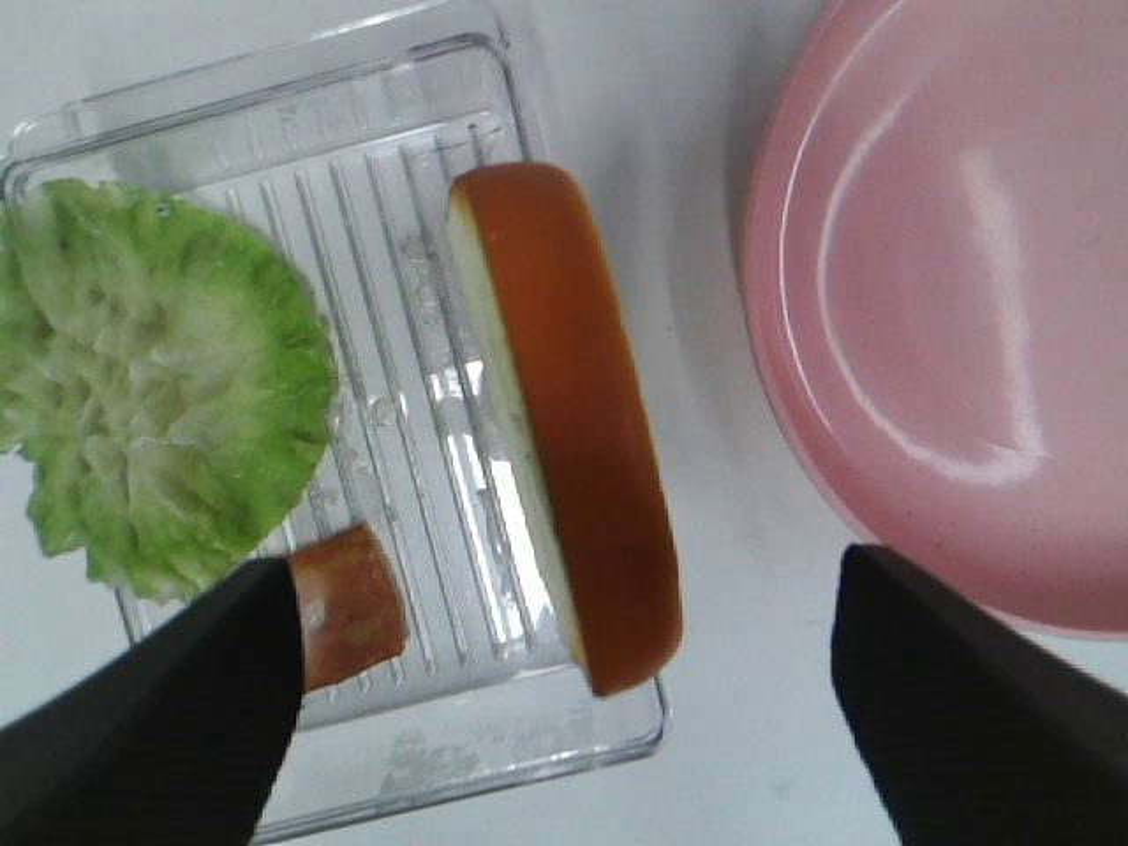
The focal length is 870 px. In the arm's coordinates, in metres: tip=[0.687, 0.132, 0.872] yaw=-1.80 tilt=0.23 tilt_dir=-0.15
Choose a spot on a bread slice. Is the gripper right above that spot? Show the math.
Bread slice: pixel (571, 478)
Spot straight below the gripper: (560, 585)
Gap right in the image ≈ 0.001 m
Gap up in the image ≈ 0.017 m
Image right, in the arm's axes = (cos(yaw), sin(yaw)) = (cos(-1.80), sin(-1.80)) = (-0.227, -0.974)
Image up, in the arm's axes = (-sin(yaw), cos(yaw)) = (0.974, -0.227)
Move = gap right * image right + gap up * image up = 0.001 * (-0.227, -0.974) + 0.017 * (0.974, -0.227) = (0.016, -0.005) m
Goal = tip + move = (0.687, 0.132) + (0.016, -0.005) = (0.703, 0.127) m
Length of the move = sqrt(0.016^2 + (-0.005)^2) = 0.017 m
Lined up (within 0.02 m)? 0.017 < 0.02, so yes
